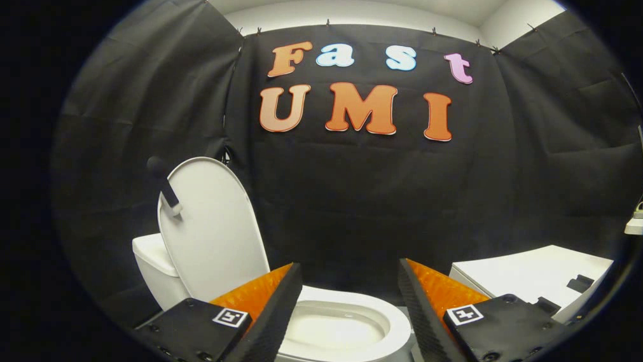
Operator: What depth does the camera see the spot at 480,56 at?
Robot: Roughly 35.5 in
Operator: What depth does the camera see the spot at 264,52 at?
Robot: Roughly 48.2 in
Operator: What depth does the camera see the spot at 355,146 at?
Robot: Roughly 42.2 in
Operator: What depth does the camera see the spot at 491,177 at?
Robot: Roughly 36.0 in
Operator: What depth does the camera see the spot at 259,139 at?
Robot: Roughly 48.6 in
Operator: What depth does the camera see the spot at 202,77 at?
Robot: Roughly 40.2 in
